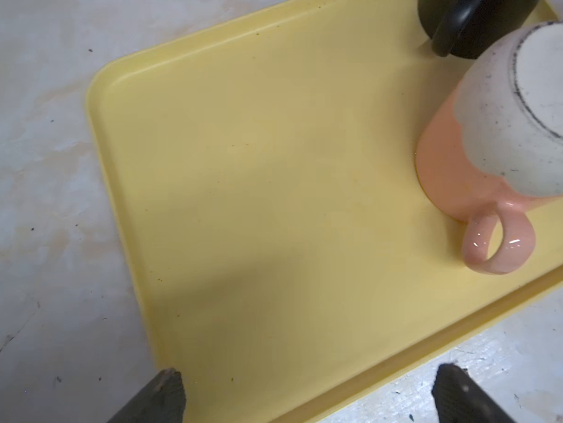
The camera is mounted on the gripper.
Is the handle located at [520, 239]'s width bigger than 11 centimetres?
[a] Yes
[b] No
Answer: [b] No
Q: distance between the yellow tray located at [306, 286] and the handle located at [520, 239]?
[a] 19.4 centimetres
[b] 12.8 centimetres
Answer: [b] 12.8 centimetres
